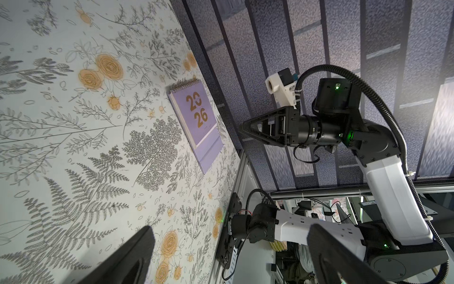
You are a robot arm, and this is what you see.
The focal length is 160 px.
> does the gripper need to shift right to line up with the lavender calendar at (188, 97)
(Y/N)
N
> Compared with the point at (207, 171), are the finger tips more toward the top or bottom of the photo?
Bottom
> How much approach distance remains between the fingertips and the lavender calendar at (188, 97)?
About 35cm
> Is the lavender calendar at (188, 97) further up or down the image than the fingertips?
Up
